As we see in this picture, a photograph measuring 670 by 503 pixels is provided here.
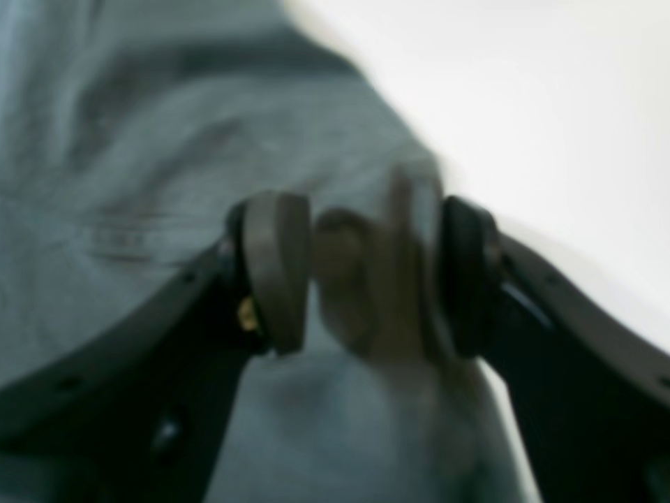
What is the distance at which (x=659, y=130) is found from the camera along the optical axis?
10.0 centimetres

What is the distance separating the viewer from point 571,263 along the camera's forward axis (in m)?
0.110

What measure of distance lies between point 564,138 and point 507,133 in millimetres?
17

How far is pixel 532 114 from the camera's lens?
0.110m

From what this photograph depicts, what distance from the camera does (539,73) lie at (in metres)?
0.109

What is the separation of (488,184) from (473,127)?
0.72 inches

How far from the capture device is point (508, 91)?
0.112 metres

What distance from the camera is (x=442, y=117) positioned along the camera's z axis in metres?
0.118

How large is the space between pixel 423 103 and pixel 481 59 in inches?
0.84

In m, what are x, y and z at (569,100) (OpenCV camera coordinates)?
(0.070, -0.045, 0.107)

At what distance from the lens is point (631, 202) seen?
0.342 feet

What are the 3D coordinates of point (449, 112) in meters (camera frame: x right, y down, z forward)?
(0.036, -0.044, 0.118)

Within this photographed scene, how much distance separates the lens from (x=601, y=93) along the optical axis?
0.104 meters

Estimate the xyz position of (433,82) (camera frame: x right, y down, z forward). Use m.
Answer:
(0.031, -0.053, 0.118)

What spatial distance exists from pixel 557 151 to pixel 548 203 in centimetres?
1.6

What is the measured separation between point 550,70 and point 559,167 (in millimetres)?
29

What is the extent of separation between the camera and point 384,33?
12.2cm
